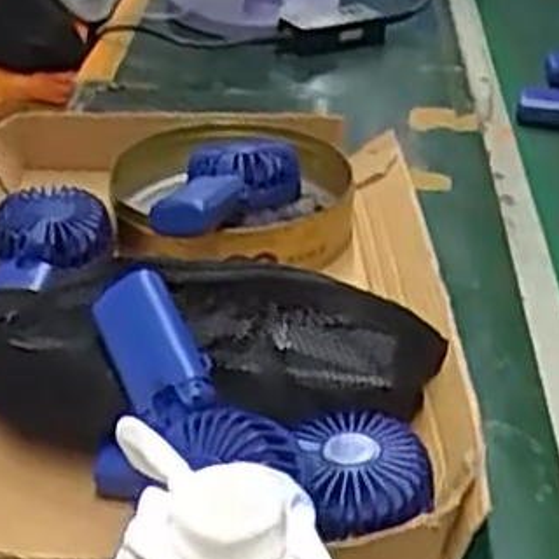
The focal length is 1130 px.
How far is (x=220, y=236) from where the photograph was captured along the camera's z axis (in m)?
0.785

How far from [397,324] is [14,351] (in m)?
0.225

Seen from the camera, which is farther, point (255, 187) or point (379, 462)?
point (255, 187)

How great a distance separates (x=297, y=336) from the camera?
26.15 inches

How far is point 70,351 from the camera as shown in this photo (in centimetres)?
63.9

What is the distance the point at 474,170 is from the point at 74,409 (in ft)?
1.593

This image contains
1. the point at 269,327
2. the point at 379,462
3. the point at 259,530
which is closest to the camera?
the point at 259,530

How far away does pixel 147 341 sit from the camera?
60.7 cm

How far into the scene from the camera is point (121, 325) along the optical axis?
0.616 m

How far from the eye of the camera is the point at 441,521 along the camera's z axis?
54.1cm

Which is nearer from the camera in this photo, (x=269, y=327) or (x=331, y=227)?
(x=269, y=327)

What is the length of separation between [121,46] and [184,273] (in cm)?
53.8

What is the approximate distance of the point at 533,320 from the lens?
0.807 meters

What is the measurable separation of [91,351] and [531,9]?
96.1 centimetres

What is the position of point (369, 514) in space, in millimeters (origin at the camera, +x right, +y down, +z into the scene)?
(45, 119, 568)

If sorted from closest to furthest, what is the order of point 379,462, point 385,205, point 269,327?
point 379,462, point 269,327, point 385,205

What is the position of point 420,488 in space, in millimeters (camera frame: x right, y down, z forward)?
(73, 109, 584)

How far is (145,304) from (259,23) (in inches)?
25.02

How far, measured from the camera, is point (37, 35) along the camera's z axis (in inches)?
57.88

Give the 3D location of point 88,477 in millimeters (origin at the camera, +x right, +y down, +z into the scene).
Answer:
(-106, 110, 631)

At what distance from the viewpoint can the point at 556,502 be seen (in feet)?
2.076

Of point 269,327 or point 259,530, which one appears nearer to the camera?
point 259,530

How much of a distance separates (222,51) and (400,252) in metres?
0.432
